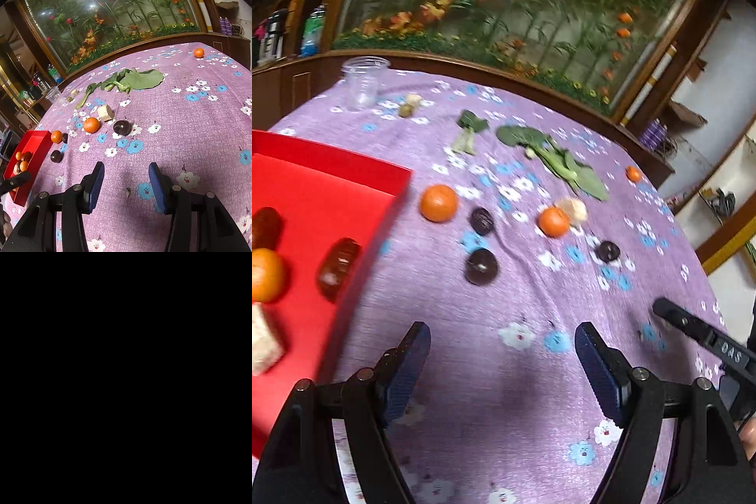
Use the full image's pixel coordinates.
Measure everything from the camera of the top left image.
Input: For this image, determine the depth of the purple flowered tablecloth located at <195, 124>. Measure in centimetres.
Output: 15.7cm
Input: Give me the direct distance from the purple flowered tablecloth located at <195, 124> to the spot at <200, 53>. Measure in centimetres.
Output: 31.5cm
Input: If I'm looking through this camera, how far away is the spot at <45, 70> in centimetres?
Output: 125.7cm
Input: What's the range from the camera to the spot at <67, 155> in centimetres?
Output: 22.5cm
